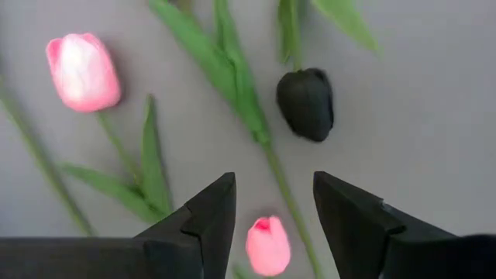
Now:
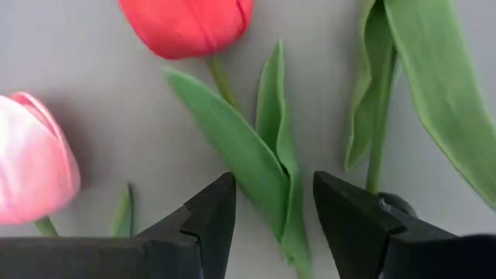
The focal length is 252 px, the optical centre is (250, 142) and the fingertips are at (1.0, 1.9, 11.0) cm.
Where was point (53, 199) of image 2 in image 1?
[105, 98]
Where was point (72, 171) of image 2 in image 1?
[116, 83]
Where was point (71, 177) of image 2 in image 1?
[116, 86]
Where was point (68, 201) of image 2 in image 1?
[114, 101]
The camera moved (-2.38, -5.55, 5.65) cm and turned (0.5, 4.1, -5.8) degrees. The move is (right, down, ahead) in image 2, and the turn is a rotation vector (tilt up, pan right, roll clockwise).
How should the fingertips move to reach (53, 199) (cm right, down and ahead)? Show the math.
Same point in image 1: (105, 98)
Lens distortion: small
With the camera's turn undone = (105, 98) rotated by (-0.5, -4.1, 5.8) degrees = (86, 82)
Disparity in y = 82 - 199 = -117 px
Pixels from centre = 82 - 142 = -60 px
Depth = (focal length · move down - pixels from centre · move ahead) / disparity = (252 · (-5.55) - (-60) · 5.65) / (-117) = (-1398.6 - (-339)) / (-117) = -1059.6 / (-117) = 9.1 cm
Right of the camera = (x - centre x) · depth / focal length = (53 - 250) · 9.1 / 252 = -7.1 cm
Down from the camera = (y - centre y) · depth / focal length = (199 - 142) · 9.1 / 252 = 2.1 cm
Offset = (right, down, depth) - fingertips = (-7.1, 2.1, 9.1) - (1.0, 1.9, 11.0) = (-8.1, 0.2, -1.9) cm
Between the fingers? no
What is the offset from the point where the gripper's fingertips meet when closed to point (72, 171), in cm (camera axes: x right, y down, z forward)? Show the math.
Same point in image 1: (116, 83)
Lens distortion: small
With the camera's turn undone = (116, 83) rotated by (-0.5, -4.1, 5.8) degrees = (99, 68)
Disparity in y = 68 - 171 = -103 px
Pixels from centre = 68 - 142 = -74 px
Depth = (focal length · move down - pixels from centre · move ahead) / disparity = (252 · (-5.55) - (-74) · 5.65) / (-103) = (-1398.6 - (-418.1)) / (-103) = -980.5 / (-103) = 9.5 cm
Right of the camera = (x - centre x) · depth / focal length = (72 - 250) · 9.5 / 252 = -6.7 cm
Down from the camera = (y - centre y) · depth / focal length = (171 - 142) · 9.5 / 252 = 1.1 cm
Offset = (right, down, depth) - fingertips = (-6.7, 1.1, 9.5) - (1.0, 1.9, 11.0) = (-7.7, -0.8, -1.5) cm
Between the fingers? no
